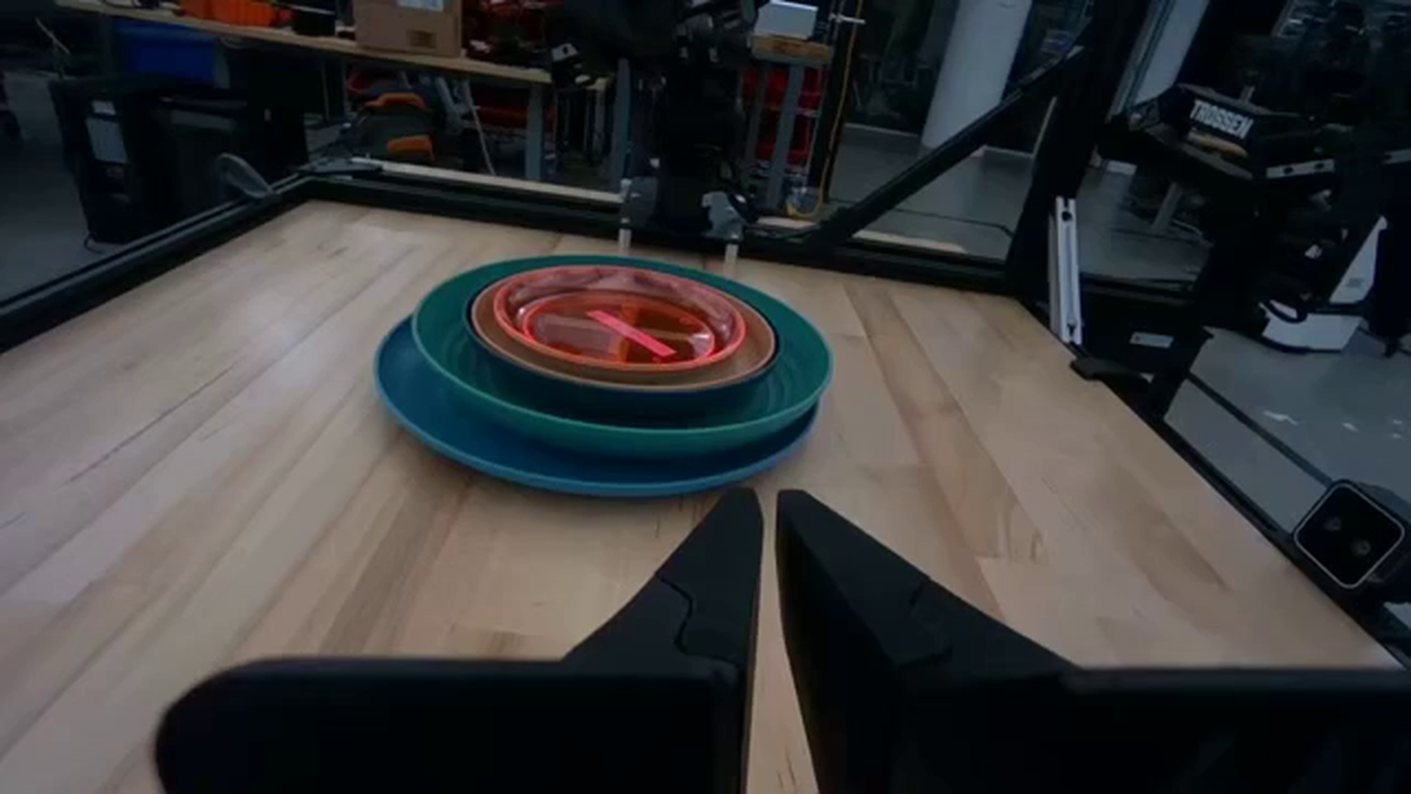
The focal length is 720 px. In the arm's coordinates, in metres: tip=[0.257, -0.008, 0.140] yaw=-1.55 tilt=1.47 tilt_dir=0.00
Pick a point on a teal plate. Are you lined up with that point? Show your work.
Teal plate: at (796, 362)
Spot straight below the gripper: below the image
Offset right in the image: about 0.060 m
Offset up in the image: about 0.328 m
Image right, in the arm's axes = (cos(yaw), sin(yaw)) = (cos(-1.55), sin(-1.55)) = (0.021, -1.000)
Image up, in the arm's axes = (-sin(yaw), cos(yaw)) = (1.000, 0.021)
Move = offset right * image right + offset up * image up = 0.060 * (0.021, -1.000) + 0.328 * (1.000, 0.021) = (0.329, -0.053) m
Goal = tip + move = (0.257, -0.008) + (0.329, -0.053) = (0.586, -0.061) m
Distance to move = sqrt(0.329^2 + (-0.053)^2) = 0.333 m
Lined up (within 0.02 m)? 0.333 >= 0.02, so no
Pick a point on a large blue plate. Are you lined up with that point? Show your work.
Large blue plate: at (477, 420)
Spot straight below the gripper: below the image
Offset right in the image: about -0.112 m
Offset up in the image: about 0.231 m
Image right, in the arm's axes = (cos(yaw), sin(yaw)) = (cos(-1.55), sin(-1.55)) = (0.021, -1.000)
Image up, in the arm's axes = (-sin(yaw), cos(yaw)) = (1.000, 0.021)
Move = offset right * image right + offset up * image up = -0.112 * (0.021, -1.000) + 0.231 * (1.000, 0.021) = (0.229, 0.117) m
Goal = tip + move = (0.257, -0.008) + (0.229, 0.117) = (0.486, 0.109) m
Distance to move = sqrt(0.229^2 + 0.117^2) = 0.257 m
Lined up (within 0.02 m)? 0.257 >= 0.02, so no
